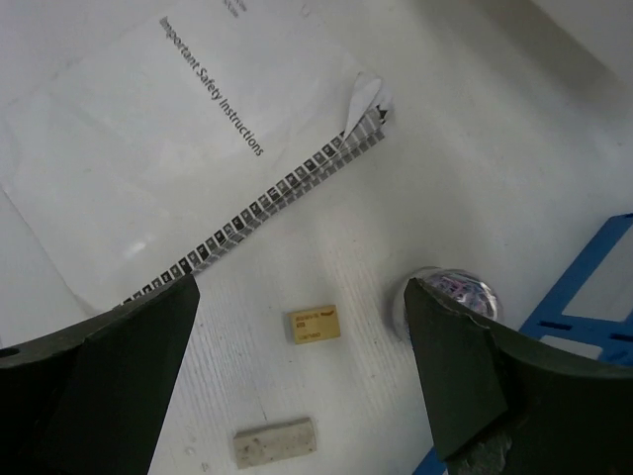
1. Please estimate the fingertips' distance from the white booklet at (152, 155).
Around 18.7 centimetres.
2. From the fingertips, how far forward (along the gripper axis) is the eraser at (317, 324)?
Around 4.4 centimetres.
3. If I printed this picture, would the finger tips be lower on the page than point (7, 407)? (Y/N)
N.
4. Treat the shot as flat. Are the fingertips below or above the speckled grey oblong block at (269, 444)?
Above.
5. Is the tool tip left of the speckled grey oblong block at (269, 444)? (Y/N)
N.
